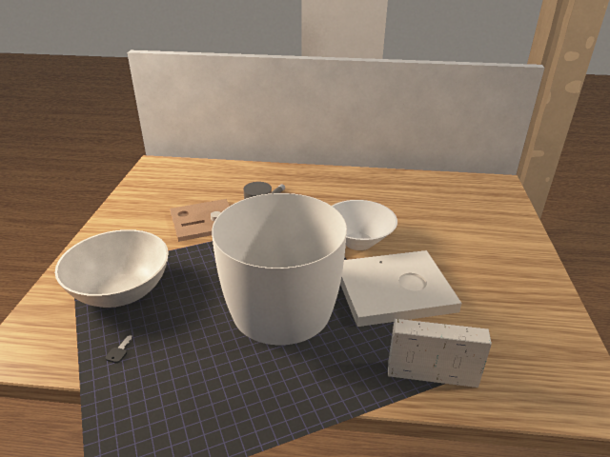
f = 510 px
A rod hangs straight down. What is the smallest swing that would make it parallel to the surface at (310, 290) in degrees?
3°.
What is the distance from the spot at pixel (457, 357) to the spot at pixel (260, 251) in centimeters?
32.5 cm.
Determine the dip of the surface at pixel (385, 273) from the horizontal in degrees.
0°.
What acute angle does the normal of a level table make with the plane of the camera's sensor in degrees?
34°.
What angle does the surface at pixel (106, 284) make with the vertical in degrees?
88°.
